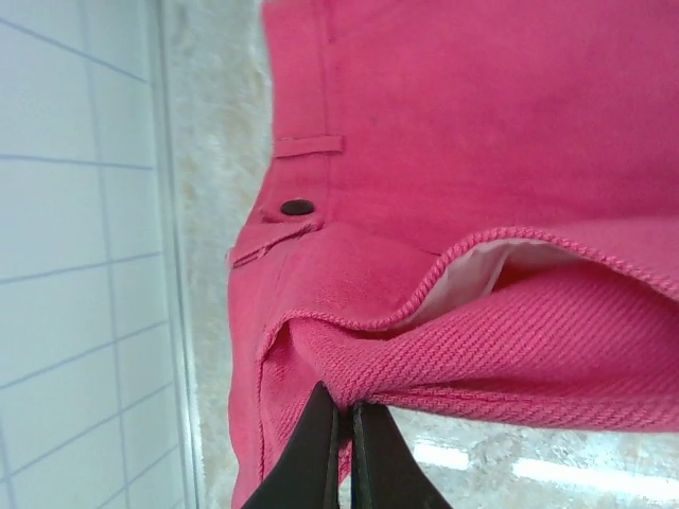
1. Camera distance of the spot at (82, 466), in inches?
Depth: 13 in.
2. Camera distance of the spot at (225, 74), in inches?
Depth: 13 in.
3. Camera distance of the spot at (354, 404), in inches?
Depth: 3 in.
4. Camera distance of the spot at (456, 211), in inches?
Depth: 10 in.
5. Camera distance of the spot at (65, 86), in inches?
Depth: 13 in.
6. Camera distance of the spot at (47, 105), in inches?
Depth: 12 in.
